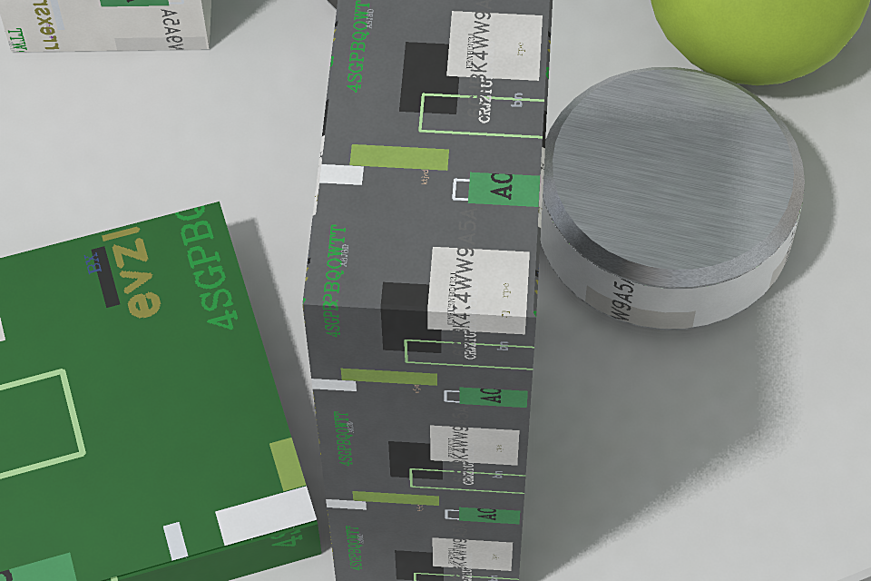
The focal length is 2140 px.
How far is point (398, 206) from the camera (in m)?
0.517
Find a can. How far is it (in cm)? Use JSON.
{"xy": [670, 197], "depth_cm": 67.7}
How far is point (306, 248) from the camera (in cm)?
71.0
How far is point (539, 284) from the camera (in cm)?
70.2
